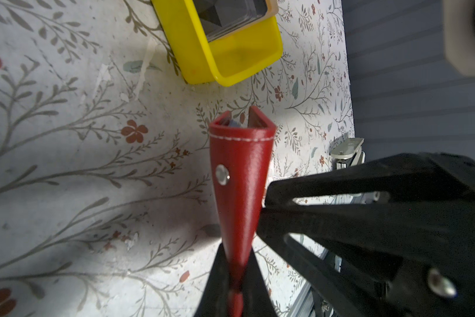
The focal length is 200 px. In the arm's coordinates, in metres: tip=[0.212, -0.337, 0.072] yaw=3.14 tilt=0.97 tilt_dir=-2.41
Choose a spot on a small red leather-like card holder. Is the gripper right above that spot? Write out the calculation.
Small red leather-like card holder: pixel (240, 146)
Spot straight below the gripper: (169, 230)
Offset right in the picture ≈ -0.023 m, ignoring height (the point only appears right of the landing spot because of the viewpoint)
Offset up in the picture ≈ 0.046 m
Picture right, in the arm's axes = (cos(yaw), sin(yaw)) = (cos(3.14), sin(3.14)) = (-1.000, 0.002)
Picture up, in the arm's axes = (-sin(yaw), cos(yaw)) = (-0.002, -1.000)
Move = offset right · picture right + offset up · picture up = -0.023 · (-1.000, 0.002) + 0.046 · (-0.002, -1.000) = (0.023, -0.046) m
Goal = tip + move = (0.212, -0.337) + (0.023, -0.046) = (0.235, -0.383) m
Distance to move = √(0.023² + (-0.046)²) = 0.051 m
Lined up (within 0.02 m)? 0.051 ≥ 0.02, so no
